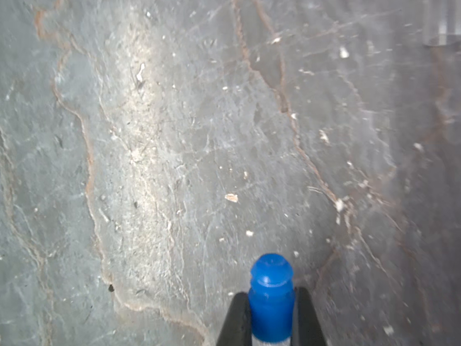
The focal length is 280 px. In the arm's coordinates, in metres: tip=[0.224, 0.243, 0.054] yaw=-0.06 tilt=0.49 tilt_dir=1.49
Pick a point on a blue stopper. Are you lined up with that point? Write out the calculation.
Blue stopper: pixel (270, 296)
Where the gripper would land: (264, 315)
Gap right in the image ≈ 0.002 m
Gap up in the image ≈ 0.010 m
Image right, in the arm's axes = (cos(yaw), sin(yaw)) = (cos(-0.06), sin(-0.06)) = (0.998, -0.060)
Image up, in the arm's axes = (-sin(yaw), cos(yaw)) = (0.060, 0.998)
Move = gap right * image right + gap up * image up = 0.002 * (0.998, -0.060) + 0.010 * (0.060, 0.998) = (0.003, 0.010) m
Target = tip + move = (0.224, 0.243) + (0.003, 0.010) = (0.227, 0.253) m
Length of the move = sqrt(0.003^2 + 0.010^2) = 0.010 m
Lined up (within 0.02 m)? 0.010 < 0.02, so yes
